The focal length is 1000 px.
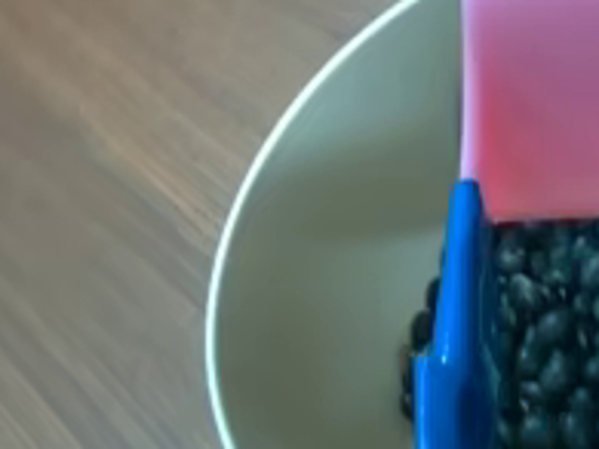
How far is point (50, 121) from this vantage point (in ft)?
1.62

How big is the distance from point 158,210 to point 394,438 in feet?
0.64

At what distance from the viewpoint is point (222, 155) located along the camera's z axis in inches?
16.52

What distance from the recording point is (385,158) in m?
0.27

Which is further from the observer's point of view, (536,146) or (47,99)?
(47,99)

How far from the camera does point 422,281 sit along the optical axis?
0.27 metres

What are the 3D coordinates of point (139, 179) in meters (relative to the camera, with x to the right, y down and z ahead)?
(-0.064, -0.018, 0.438)

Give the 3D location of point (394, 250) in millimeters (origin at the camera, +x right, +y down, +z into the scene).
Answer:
(27, 7, 271)

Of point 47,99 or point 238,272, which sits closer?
point 238,272

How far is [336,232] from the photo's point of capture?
26.0 cm

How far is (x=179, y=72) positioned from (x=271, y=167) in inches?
8.89

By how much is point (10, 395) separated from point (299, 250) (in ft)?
0.66

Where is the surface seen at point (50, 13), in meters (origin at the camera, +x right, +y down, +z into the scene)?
(-0.123, -0.105, 0.544)

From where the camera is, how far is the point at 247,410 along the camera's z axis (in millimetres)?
220

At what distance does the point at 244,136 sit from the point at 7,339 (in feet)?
0.42

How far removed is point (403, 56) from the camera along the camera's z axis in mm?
257

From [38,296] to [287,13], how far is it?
15.9 cm

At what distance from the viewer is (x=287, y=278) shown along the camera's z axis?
24.8 cm

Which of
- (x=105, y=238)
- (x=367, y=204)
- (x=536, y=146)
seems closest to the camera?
(x=536, y=146)

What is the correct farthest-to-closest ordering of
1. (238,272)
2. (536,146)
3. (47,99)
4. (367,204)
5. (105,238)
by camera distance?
1. (47,99)
2. (105,238)
3. (367,204)
4. (238,272)
5. (536,146)

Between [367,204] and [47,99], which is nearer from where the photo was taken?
[367,204]

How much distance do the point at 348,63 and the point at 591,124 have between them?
143 mm

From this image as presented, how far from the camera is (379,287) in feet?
0.88
